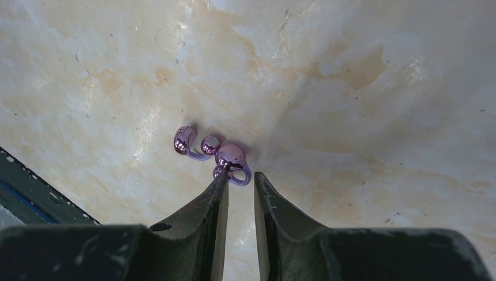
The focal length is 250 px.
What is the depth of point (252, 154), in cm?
15.8
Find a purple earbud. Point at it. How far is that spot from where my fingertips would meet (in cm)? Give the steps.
Where the fingertips would meet: at (241, 177), depth: about 14.9 cm
Purple earbud: at (185, 137), depth: about 15.7 cm
Ahead = object depth - fingertip depth = 15.7 - 14.9 = 0.8 cm
Right of the fingertips: about -3.5 cm
Down from the fingertips: about -2.4 cm
Straight-line distance = sqrt(ahead^2 + right^2 + down^2) = sqrt(0.8^2 + (-3.5)^2 + (-2.4)^2) = 4.3 cm
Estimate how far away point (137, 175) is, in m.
0.211
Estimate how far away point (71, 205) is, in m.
0.280
